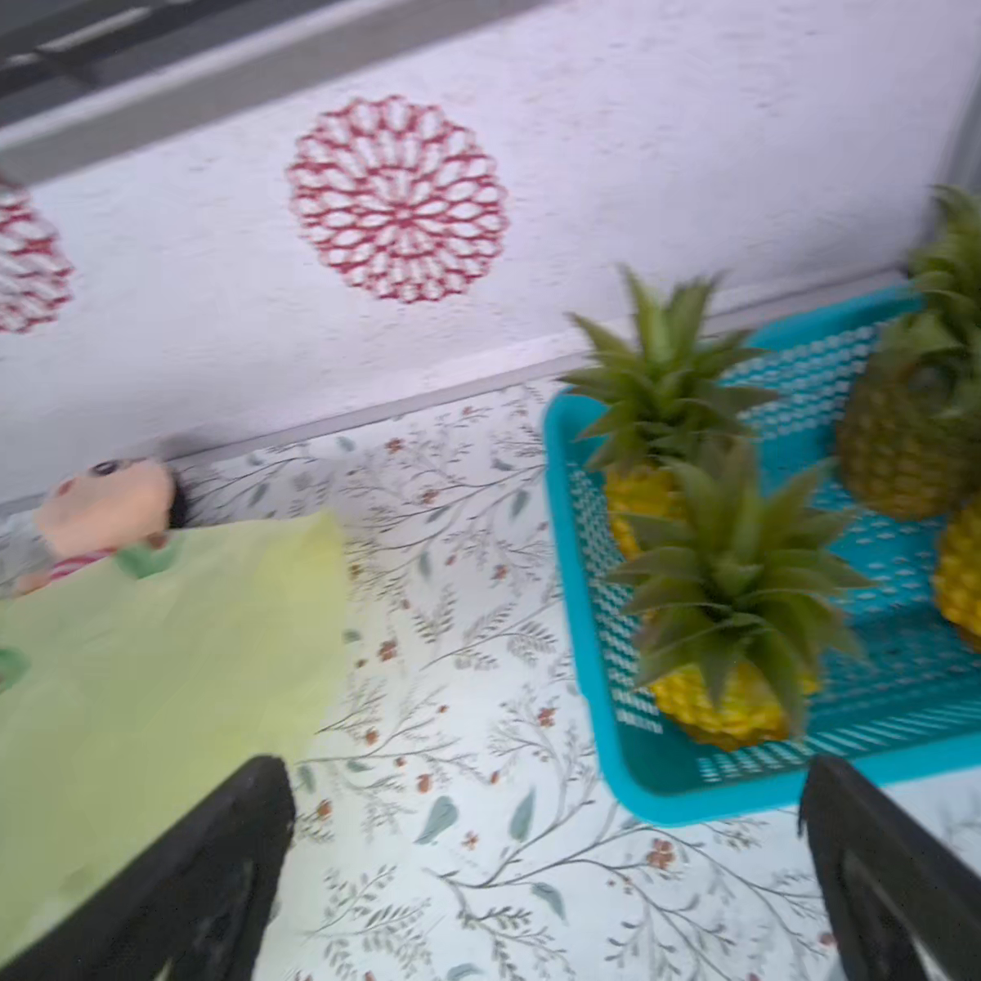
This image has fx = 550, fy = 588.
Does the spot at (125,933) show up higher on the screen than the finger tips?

no

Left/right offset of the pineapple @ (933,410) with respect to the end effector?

right by 8.3 inches

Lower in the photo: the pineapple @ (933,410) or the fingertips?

the fingertips

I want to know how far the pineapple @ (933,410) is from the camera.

12.0 inches

